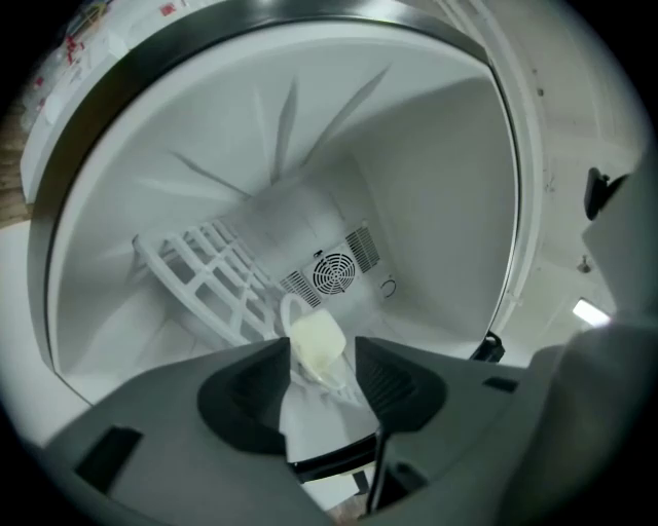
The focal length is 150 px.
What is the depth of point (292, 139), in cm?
7.2
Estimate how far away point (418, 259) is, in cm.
25.4
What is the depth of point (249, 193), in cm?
14.7
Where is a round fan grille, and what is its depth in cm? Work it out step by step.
Pixel: (334, 272)
Edge pixels: (319, 290), (348, 257)
Size in the image = sqrt((348 - 319)**2 + (290 - 257)**2) = 44 px
Real size ~ 8.1 cm
Distance from the camera = focal length * real size / size in the image = 150 * 8.1 / 44 = 27.6 cm
